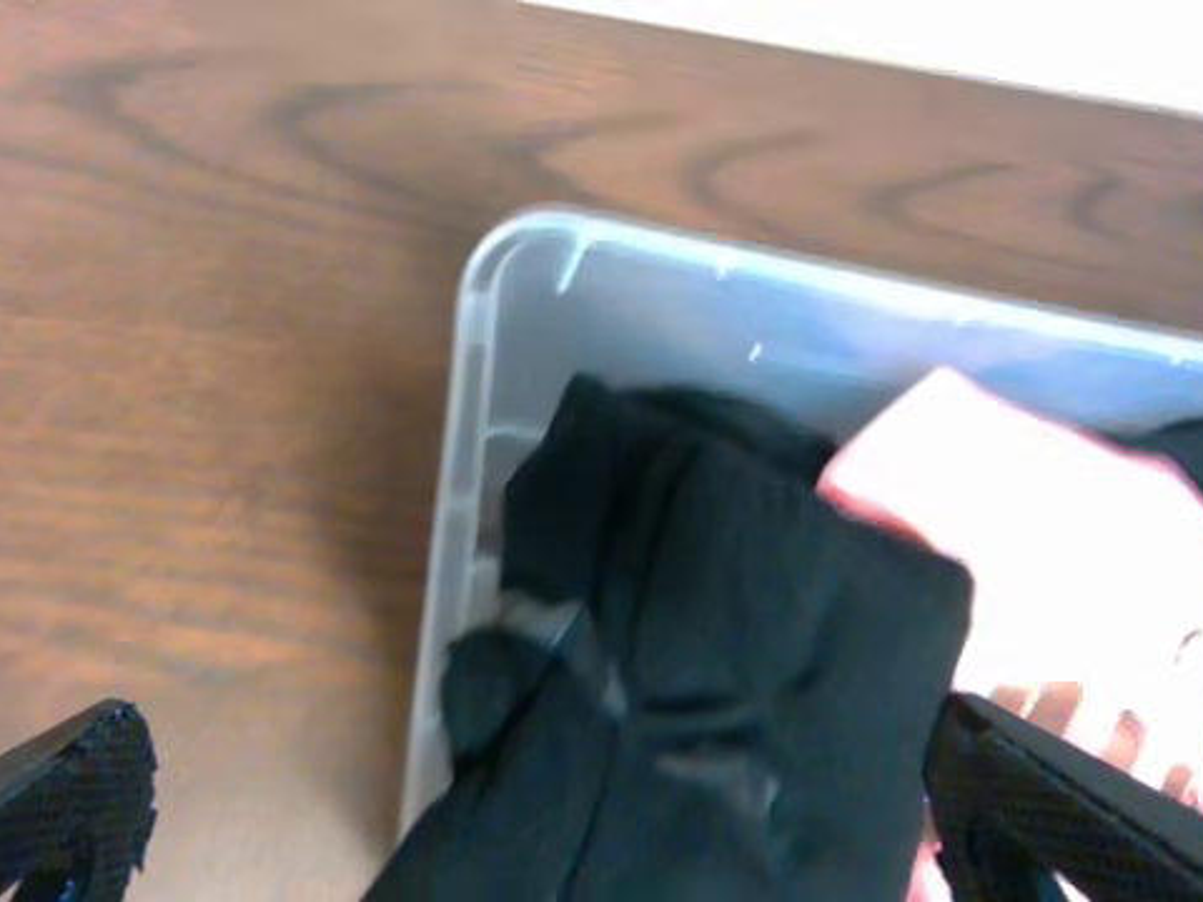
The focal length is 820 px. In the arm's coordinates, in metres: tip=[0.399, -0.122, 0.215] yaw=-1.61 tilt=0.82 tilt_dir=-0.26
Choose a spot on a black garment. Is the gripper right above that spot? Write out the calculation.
Black garment: at (530, 805)
Going straight down, the gripper lands at: (379, 741)
Offset right in the image ≈ 0.021 m
Offset up in the image ≈ -0.012 m
Image right, in the arm's axes = (cos(yaw), sin(yaw)) = (cos(-1.61), sin(-1.61)) = (-0.039, -0.999)
Image up, in the arm's axes = (-sin(yaw), cos(yaw)) = (0.999, -0.039)
Move = offset right × image right + offset up × image up = 0.021 × (-0.039, -0.999) + (-0.012) × (0.999, -0.039) = (-0.013, -0.021) m
Goal = tip + move = (0.399, -0.122) + (-0.013, -0.021) = (0.386, -0.143) m
Distance to move = √((-0.013)² + (-0.021)²) = 0.025 m
Lined up (within 0.02 m)? 0.025 ≥ 0.02, so no
